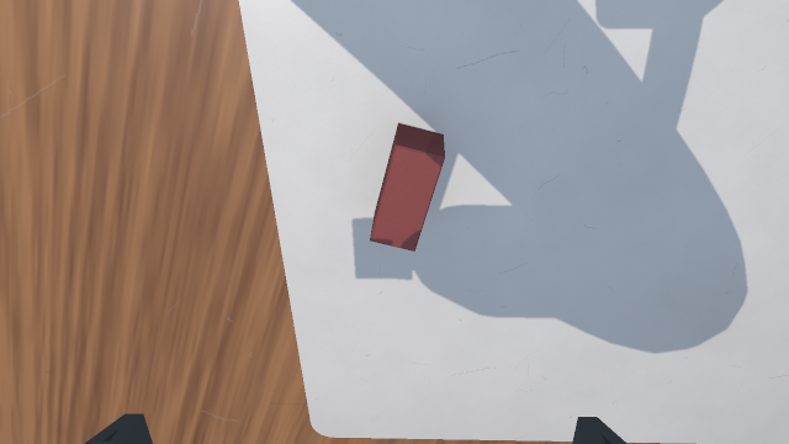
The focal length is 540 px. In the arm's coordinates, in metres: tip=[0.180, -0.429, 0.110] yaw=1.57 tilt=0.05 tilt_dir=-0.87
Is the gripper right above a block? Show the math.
Block: at (407, 186)
Going straight down, the gripper lands at: (389, 207)
Offset right in the picture ≈ 0.007 m
Offset up in the picture ≈ 0.009 m
Picture right, in the arm's axes = (cos(yaw), sin(yaw)) = (cos(1.57), sin(1.57)) = (0.001, 1.000)
Picture up, in the arm's axes = (-sin(yaw), cos(yaw)) = (-1.000, 0.001)
Move = offset right · picture right + offset up · picture up = 0.007 · (0.001, 1.000) + 0.009 · (-1.000, 0.001) = (-0.009, 0.007) m
New position = tip + move = (0.180, -0.429) + (-0.009, 0.007) = (0.171, -0.422) m
Distance to move = √((-0.009)² + 0.007²) = 0.011 m
Lined up (within 0.02 m)? 0.011 < 0.02, so yes
